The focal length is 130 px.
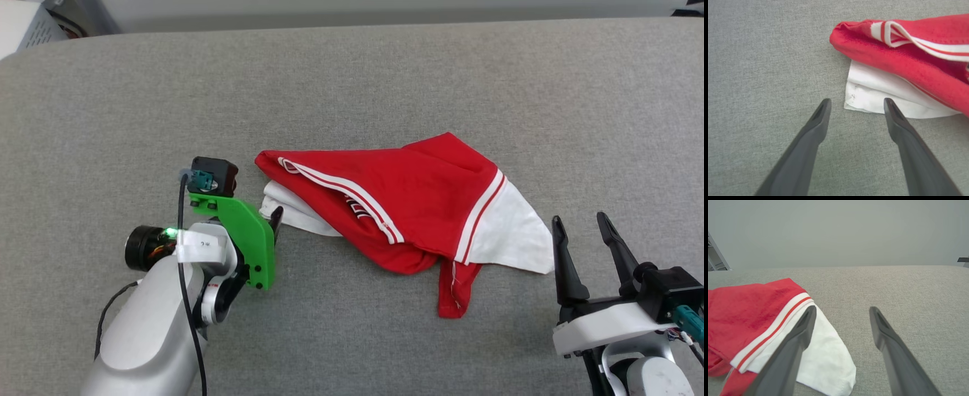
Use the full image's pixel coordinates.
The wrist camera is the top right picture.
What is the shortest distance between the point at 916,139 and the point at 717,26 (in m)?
0.22

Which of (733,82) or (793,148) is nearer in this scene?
(793,148)

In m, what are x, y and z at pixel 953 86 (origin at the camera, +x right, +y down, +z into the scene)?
(0.085, -0.009, 0.088)

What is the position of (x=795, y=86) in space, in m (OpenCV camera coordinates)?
(-0.042, -0.012, 0.135)

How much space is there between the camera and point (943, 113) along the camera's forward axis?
12.5cm

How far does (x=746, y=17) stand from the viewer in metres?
0.15

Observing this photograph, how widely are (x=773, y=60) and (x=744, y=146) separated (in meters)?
0.09

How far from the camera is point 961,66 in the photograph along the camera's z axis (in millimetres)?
96

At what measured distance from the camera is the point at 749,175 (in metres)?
0.12

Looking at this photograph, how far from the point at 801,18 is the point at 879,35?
0.10 meters

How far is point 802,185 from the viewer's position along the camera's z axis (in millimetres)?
64

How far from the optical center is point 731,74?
0.454 ft

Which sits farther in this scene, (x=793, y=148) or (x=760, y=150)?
(x=760, y=150)

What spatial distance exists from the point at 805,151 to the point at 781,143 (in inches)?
2.73

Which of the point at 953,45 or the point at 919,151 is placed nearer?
the point at 919,151

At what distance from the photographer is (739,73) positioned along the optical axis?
0.454 ft

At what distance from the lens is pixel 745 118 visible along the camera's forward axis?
13.0 cm
